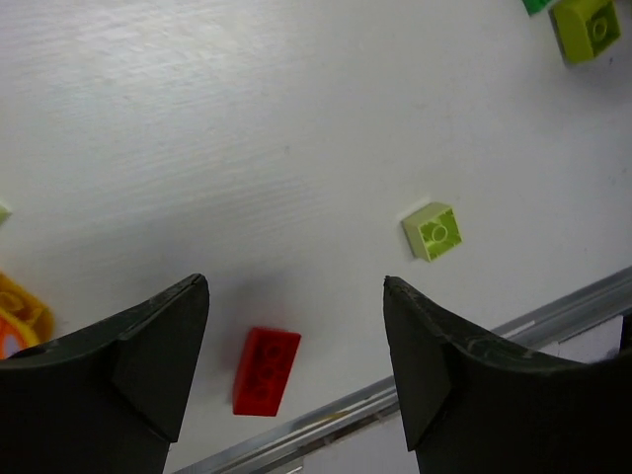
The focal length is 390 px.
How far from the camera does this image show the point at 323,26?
0.782ft

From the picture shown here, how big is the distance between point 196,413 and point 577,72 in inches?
15.78

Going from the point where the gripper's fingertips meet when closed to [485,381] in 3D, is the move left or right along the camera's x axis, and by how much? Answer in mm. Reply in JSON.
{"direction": "right", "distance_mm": 34}

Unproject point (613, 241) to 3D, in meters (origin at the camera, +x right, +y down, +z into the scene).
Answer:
(0.306, 0.001, 0.385)

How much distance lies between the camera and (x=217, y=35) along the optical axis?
22.0cm

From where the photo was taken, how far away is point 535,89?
0.305 metres

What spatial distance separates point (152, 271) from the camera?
0.241 meters

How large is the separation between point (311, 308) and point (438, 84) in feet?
0.609

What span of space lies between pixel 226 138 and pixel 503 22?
22.0 cm

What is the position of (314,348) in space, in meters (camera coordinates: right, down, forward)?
(0.004, 0.082, 0.296)

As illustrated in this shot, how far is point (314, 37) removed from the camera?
9.38 inches

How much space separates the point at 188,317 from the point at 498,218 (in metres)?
0.286

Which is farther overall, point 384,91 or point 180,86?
point 384,91

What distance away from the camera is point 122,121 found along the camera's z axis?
0.215 m

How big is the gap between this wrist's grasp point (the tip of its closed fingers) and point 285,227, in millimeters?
117

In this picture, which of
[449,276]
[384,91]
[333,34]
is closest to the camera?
[333,34]

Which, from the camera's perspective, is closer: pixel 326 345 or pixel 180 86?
pixel 180 86

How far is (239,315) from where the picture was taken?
268 millimetres

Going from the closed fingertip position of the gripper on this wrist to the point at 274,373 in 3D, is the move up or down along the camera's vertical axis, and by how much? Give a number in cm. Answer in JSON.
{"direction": "down", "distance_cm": 7.4}

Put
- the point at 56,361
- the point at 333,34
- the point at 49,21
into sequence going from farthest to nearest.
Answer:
1. the point at 333,34
2. the point at 49,21
3. the point at 56,361

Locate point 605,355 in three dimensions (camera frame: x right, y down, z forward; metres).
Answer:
(0.327, 0.126, 0.421)

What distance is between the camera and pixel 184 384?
0.122 meters

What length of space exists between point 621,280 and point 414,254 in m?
0.268

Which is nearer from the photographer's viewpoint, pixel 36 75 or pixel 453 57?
pixel 36 75

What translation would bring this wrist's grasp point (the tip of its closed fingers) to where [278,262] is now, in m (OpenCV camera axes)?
(-0.015, -0.002, 0.118)

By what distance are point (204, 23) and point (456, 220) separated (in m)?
0.227

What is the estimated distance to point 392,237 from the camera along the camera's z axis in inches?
11.58
